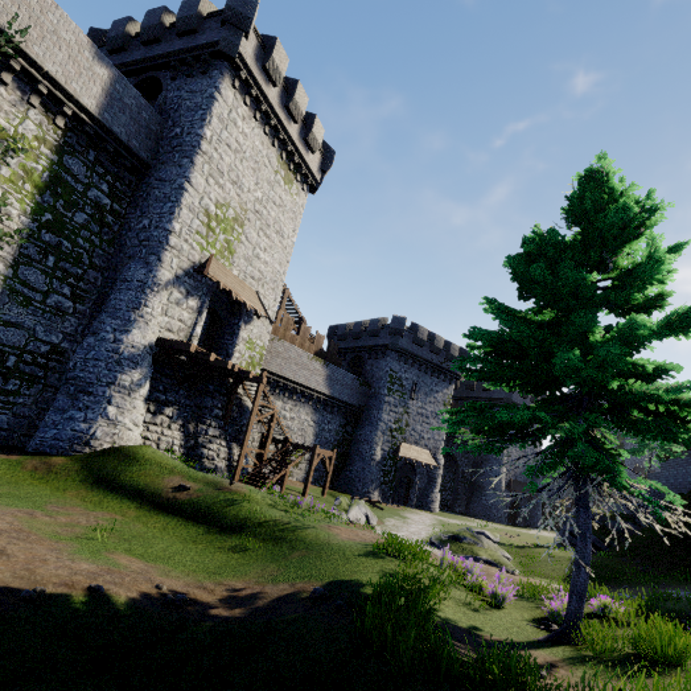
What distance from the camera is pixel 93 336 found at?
17.4 metres

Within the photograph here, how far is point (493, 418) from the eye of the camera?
8.67 metres

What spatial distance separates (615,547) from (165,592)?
30.2 metres

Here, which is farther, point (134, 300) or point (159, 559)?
point (134, 300)

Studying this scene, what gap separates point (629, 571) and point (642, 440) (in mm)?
14252

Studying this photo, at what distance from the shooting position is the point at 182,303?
19936mm

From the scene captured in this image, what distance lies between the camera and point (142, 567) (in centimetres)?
837

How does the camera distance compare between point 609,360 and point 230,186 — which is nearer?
point 609,360

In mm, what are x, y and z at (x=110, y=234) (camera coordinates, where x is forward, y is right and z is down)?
(19444, -10848, -5057)

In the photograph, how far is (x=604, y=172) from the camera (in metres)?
10.6

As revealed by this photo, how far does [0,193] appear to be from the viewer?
1534cm

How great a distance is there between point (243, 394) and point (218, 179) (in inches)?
466

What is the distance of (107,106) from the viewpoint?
18.3m

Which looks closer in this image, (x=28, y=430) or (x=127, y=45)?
(x=28, y=430)

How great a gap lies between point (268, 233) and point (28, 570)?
862 inches

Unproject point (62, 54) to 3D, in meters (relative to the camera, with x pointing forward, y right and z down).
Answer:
(16.52, -10.84, -11.06)

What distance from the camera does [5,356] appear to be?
51.9 feet

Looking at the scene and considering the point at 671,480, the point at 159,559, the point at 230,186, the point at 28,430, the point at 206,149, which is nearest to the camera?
the point at 159,559

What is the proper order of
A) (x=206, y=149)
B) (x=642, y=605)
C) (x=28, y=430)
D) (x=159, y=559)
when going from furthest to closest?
(x=206, y=149)
(x=28, y=430)
(x=642, y=605)
(x=159, y=559)

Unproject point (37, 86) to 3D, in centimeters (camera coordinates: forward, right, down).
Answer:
(1594, -1146, -956)

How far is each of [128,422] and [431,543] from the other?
15.3m

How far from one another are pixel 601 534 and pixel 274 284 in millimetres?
29317

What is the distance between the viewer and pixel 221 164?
21.5m
